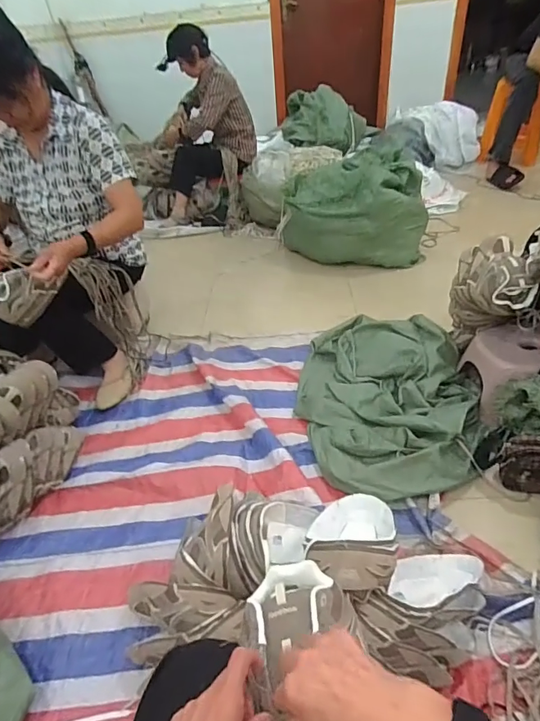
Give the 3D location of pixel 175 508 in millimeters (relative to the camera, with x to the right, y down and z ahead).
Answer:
(-227, 357, 1040)

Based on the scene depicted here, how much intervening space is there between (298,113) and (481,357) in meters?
1.843

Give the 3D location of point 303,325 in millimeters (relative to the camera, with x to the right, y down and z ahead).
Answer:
(126, -132, 1622)

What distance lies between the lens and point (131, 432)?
1.267m

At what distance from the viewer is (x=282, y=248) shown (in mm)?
2071

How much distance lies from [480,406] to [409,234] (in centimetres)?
91.4

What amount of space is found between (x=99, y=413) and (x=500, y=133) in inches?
97.52

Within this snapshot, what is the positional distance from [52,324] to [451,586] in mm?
1234

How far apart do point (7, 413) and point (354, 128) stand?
2253 millimetres

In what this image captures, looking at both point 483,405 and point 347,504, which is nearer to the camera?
point 347,504

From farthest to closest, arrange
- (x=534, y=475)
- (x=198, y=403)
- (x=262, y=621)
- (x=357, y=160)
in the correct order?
(x=357, y=160) > (x=198, y=403) > (x=534, y=475) > (x=262, y=621)

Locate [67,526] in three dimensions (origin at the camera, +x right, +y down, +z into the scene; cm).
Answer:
(-48.0, 39.4, 102.7)

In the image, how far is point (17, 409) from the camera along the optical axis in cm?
100.6

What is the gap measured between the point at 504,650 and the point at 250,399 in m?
0.832

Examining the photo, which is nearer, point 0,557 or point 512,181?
point 0,557

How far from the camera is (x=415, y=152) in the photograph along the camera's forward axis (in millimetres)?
2467

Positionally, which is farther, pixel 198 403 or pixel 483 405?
pixel 198 403

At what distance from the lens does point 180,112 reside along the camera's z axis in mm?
2273

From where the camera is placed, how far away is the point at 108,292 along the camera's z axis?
1.264 m

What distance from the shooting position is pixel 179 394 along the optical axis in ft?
4.482

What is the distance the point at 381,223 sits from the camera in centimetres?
171.9

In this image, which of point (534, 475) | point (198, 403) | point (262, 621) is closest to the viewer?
point (262, 621)

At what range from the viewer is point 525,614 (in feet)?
2.589
